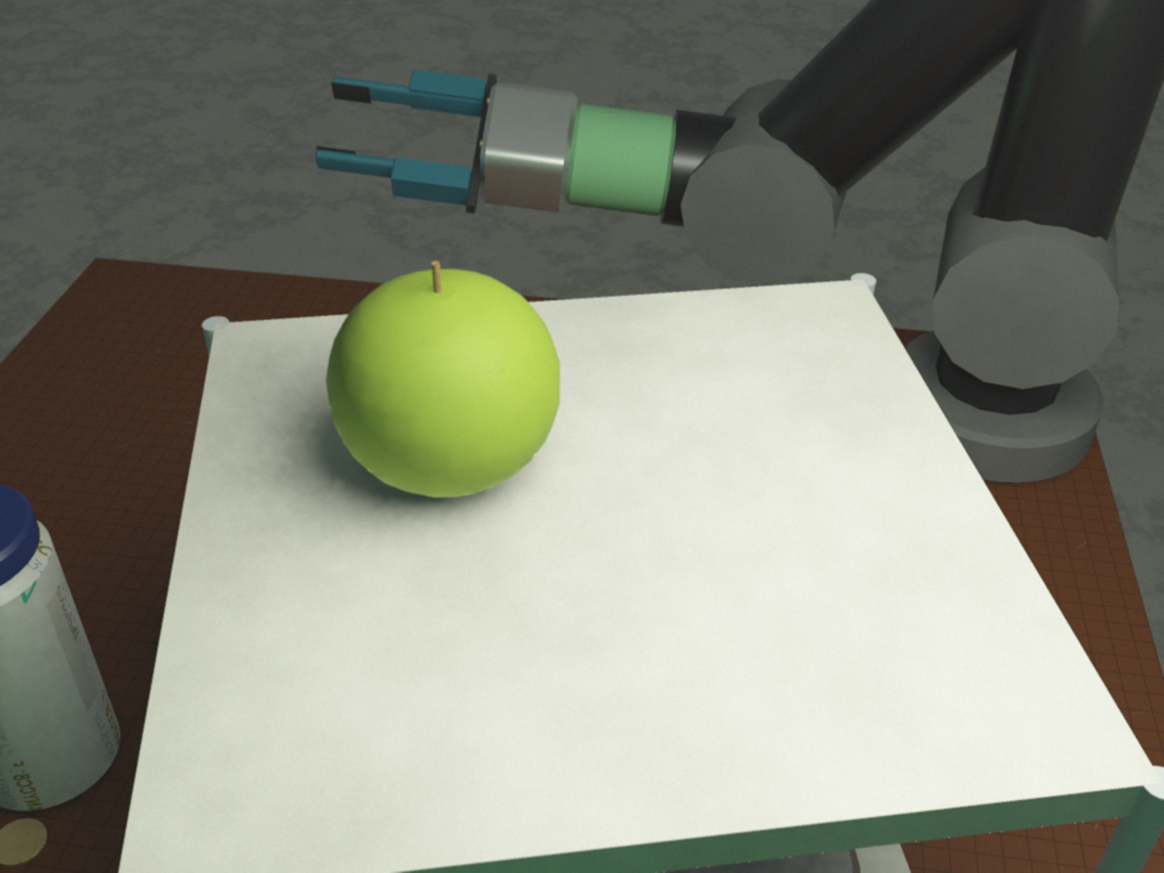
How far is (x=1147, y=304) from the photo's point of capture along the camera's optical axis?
2.348 meters

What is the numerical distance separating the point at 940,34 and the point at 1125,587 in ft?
1.050

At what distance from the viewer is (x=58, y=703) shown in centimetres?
53.4

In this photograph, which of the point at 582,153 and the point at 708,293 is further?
the point at 582,153

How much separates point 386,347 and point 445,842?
146mm

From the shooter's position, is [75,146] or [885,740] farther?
[75,146]

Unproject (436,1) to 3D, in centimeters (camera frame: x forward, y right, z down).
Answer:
(360.9, -42.6, -127.9)

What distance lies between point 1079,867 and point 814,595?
0.871 ft

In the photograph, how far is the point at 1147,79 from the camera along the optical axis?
0.617 meters

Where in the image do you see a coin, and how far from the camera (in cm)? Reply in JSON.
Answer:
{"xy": [21, 842], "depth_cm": 55.2}

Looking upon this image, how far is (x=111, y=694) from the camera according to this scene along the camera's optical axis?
0.621 m

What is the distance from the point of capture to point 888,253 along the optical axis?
8.168 feet

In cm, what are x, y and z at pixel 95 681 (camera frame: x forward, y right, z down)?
(56.0, -22.2, 11.2)

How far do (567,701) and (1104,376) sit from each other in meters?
2.043

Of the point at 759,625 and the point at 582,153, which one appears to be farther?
the point at 582,153

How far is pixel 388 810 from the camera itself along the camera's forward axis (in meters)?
0.321

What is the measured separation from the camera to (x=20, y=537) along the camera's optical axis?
49.2 cm

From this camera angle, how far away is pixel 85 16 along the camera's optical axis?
11.465 feet
